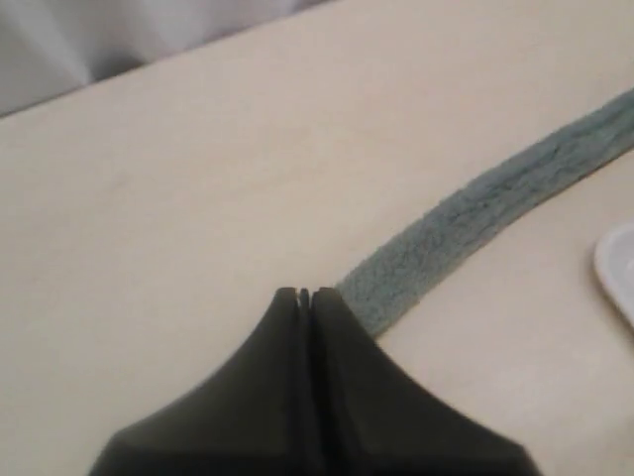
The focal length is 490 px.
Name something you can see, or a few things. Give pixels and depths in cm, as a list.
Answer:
- scarf [484,212]: 28.9 cm

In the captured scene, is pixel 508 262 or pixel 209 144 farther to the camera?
pixel 209 144

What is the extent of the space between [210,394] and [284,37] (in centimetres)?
39.1

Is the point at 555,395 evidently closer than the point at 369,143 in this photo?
Yes

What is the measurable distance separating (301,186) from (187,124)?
11.1 centimetres

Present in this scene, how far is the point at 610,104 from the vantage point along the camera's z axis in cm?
32.8

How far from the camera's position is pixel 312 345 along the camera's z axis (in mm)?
101

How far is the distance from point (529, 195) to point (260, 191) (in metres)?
0.17

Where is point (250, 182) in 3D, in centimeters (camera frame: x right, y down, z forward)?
(-4.5, -2.3, 33.9)

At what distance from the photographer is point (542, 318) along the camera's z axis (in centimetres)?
26.6

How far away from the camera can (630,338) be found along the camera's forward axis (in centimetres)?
25.4

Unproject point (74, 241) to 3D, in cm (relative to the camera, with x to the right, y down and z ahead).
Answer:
(-16.2, 1.7, 33.2)

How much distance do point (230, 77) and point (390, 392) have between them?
0.36 metres

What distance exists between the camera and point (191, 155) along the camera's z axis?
1.178 ft

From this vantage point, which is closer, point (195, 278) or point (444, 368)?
point (444, 368)

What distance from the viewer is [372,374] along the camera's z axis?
0.08m

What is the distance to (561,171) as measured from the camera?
0.30 metres

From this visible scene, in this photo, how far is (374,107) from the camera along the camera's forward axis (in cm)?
36.3
